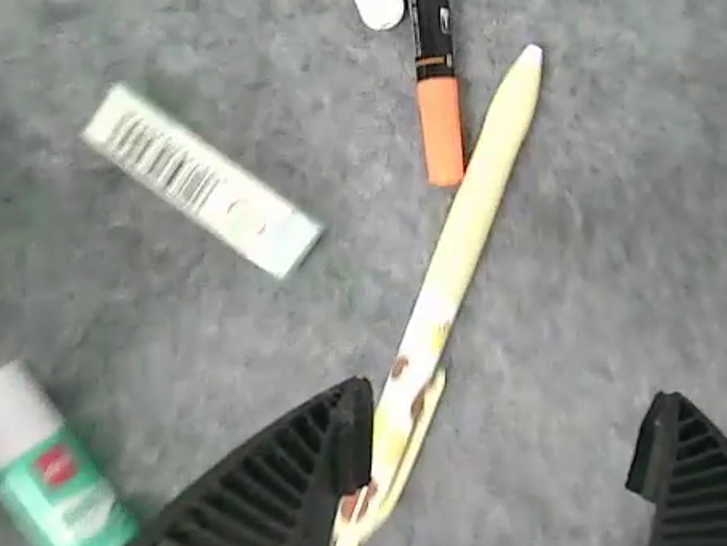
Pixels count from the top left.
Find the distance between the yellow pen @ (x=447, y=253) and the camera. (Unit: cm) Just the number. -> 18.7
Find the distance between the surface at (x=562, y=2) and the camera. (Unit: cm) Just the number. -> 18.9
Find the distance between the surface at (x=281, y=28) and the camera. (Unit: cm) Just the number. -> 19.4
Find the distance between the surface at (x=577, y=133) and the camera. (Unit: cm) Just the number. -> 19.1
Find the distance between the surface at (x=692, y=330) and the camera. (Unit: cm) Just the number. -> 19.2
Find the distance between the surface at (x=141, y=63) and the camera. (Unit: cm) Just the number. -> 19.7
